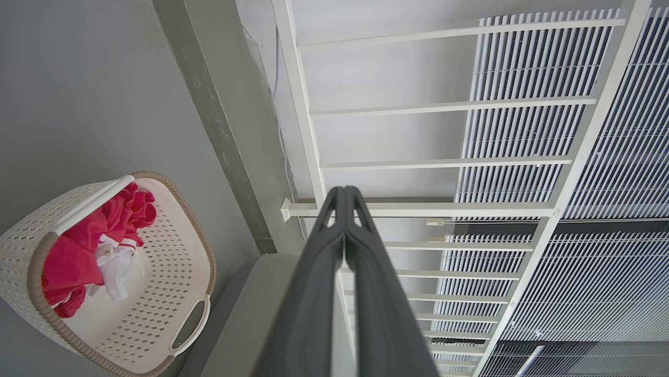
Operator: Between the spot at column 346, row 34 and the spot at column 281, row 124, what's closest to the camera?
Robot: The spot at column 346, row 34
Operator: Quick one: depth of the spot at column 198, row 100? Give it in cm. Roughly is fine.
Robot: 65 centimeters
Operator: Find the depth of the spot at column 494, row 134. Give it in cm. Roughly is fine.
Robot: 79 centimeters
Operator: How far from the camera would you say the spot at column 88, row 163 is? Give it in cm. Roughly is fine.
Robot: 41 centimeters
